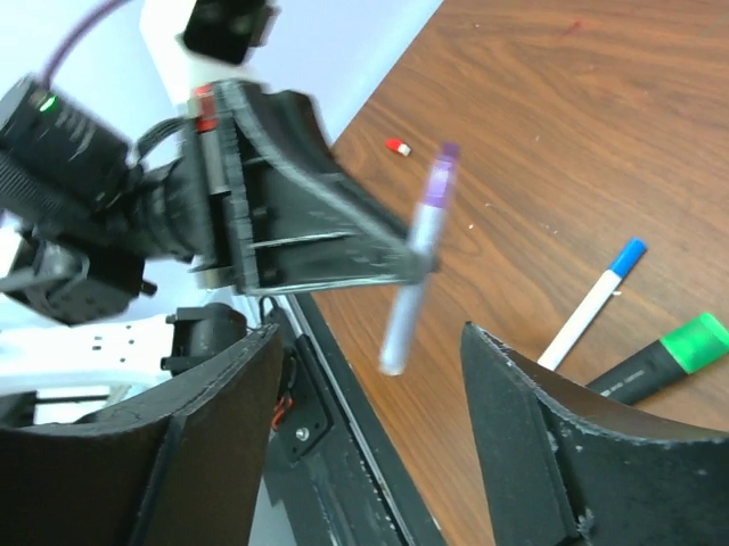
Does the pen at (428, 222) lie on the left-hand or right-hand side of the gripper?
Right
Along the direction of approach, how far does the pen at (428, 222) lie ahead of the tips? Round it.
0.05 m
